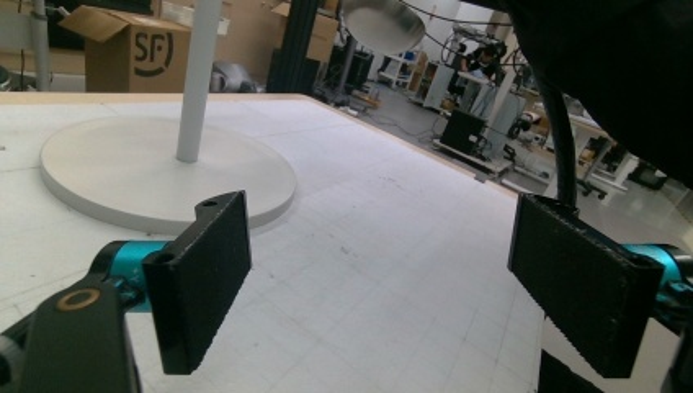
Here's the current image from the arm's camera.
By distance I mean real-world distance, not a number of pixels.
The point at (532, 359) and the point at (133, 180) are 32.5 cm apart.
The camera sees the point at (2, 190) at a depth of 23.7 cm.
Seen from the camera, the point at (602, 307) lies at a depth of 7.0 cm.
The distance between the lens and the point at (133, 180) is 27.4 cm.
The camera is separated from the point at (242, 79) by 233.1 cm.
